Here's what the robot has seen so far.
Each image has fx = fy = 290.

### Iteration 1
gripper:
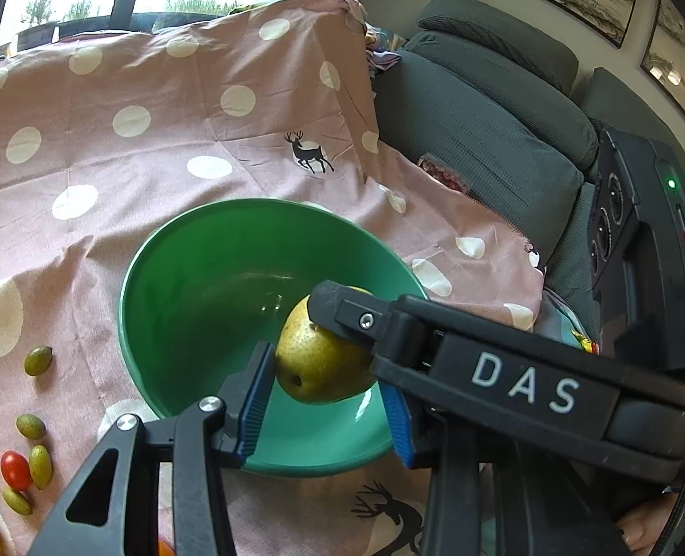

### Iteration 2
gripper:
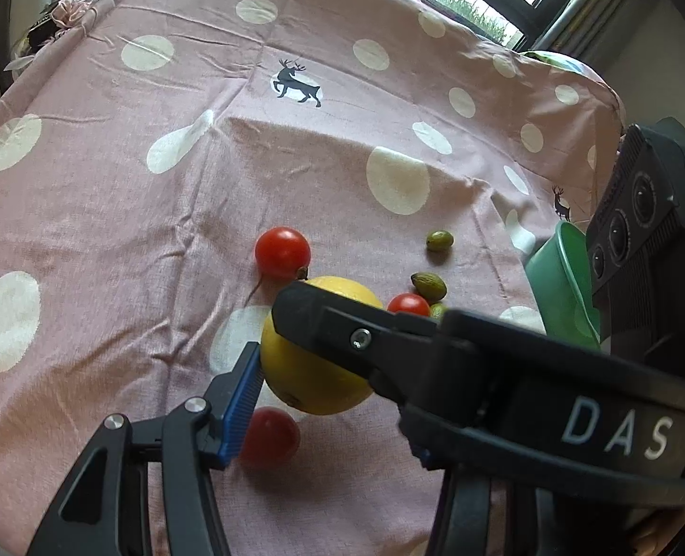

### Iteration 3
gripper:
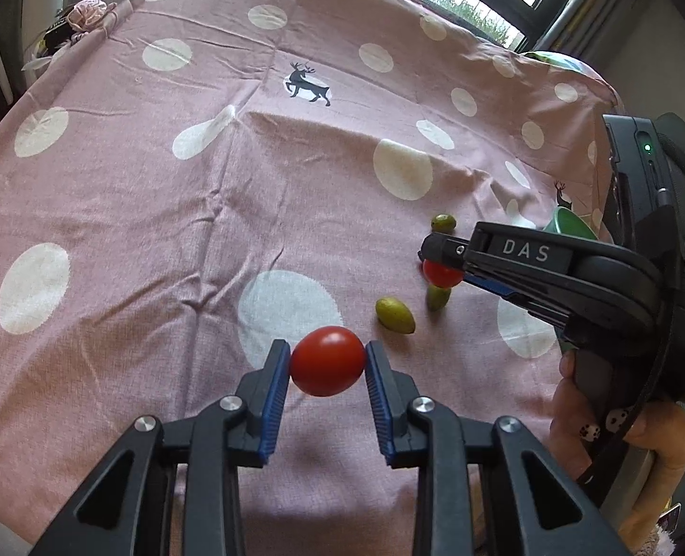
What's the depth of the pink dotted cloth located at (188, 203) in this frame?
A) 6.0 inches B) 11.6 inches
A
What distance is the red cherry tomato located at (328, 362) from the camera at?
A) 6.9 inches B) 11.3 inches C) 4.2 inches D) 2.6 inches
C
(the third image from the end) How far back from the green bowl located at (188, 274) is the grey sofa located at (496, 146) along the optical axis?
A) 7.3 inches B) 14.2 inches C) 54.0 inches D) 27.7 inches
B
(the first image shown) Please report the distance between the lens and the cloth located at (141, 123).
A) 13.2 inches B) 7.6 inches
A
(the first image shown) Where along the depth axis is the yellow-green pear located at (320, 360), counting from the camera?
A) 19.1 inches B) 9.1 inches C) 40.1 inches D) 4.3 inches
D
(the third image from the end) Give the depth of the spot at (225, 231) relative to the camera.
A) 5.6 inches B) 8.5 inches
B
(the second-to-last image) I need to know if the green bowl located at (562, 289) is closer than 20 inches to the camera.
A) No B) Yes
B
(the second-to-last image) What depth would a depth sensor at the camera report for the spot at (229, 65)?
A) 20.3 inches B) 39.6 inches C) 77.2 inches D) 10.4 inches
D
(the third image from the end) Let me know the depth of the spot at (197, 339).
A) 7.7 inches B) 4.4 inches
A
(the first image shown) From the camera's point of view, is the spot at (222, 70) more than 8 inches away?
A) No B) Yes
B
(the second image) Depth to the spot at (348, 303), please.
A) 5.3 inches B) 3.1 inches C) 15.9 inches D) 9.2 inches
B
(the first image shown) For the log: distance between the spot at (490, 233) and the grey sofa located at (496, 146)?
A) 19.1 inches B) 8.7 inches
B
